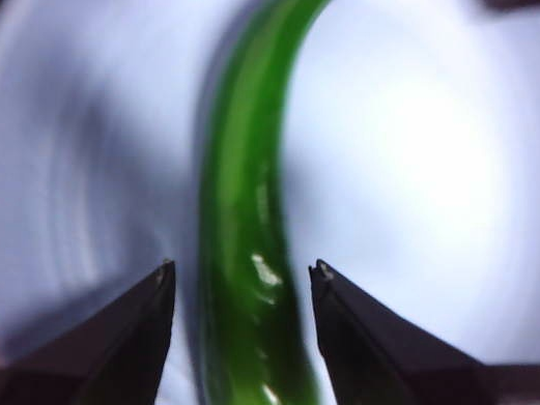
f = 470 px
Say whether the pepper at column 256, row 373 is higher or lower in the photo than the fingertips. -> lower
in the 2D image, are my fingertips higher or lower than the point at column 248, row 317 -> higher
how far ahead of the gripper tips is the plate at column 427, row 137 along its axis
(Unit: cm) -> 7.3
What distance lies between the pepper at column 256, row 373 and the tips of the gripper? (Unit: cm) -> 3.7
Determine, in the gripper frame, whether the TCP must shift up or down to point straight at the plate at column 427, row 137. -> up
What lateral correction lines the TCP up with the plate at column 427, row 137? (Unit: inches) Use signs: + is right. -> 2.9
